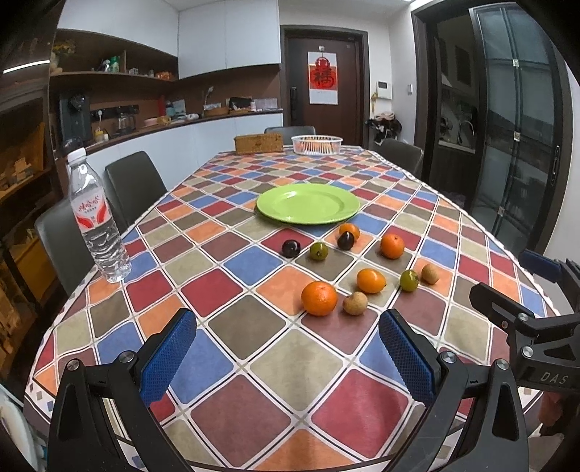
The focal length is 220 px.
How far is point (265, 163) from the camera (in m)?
0.877
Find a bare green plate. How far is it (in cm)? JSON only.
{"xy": [308, 203], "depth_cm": 48.7}
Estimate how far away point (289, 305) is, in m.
0.257
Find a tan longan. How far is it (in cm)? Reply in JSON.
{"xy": [354, 303], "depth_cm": 22.8}
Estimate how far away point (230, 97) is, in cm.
191.8
